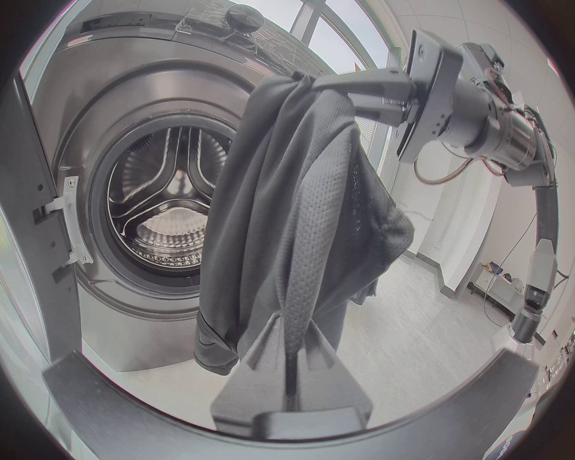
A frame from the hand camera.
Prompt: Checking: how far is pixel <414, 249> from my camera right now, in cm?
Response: 182.5 centimeters

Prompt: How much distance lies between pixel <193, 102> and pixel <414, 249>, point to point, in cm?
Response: 259.9 centimeters

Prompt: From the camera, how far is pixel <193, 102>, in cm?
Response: 15.5 centimeters

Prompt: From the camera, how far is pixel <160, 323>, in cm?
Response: 24.6 centimeters

